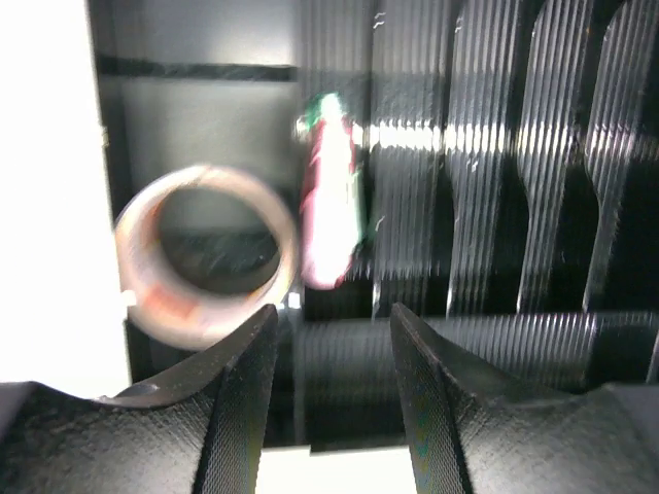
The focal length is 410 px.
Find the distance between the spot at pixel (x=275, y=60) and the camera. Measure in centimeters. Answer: 21.2
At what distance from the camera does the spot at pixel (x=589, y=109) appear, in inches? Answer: 9.2
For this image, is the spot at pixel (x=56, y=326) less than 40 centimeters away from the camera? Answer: yes
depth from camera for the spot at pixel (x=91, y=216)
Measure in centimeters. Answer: 22.2
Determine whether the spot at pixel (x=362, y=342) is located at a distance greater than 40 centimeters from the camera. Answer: no
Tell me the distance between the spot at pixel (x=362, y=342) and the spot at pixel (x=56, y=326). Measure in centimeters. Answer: 18.5
